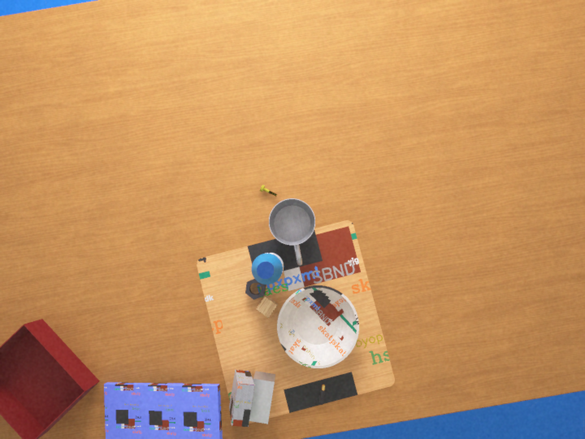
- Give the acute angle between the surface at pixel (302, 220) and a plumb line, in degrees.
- 90°.
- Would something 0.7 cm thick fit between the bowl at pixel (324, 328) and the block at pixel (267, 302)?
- Yes.
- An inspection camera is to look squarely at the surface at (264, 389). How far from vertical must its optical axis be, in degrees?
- 0°.
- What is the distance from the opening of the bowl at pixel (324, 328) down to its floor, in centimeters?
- 4.0 cm.
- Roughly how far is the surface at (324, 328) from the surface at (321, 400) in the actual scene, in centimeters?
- 14.3 cm.
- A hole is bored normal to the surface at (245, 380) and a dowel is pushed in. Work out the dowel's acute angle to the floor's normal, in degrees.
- 90°.
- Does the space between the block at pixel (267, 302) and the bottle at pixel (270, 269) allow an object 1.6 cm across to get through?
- Yes.
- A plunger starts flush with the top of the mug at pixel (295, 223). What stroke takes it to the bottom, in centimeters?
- 6.9 cm.
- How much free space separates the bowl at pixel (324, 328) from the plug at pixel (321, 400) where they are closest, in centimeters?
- 5.6 cm.
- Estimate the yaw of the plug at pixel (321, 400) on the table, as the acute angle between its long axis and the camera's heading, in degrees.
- 11°.
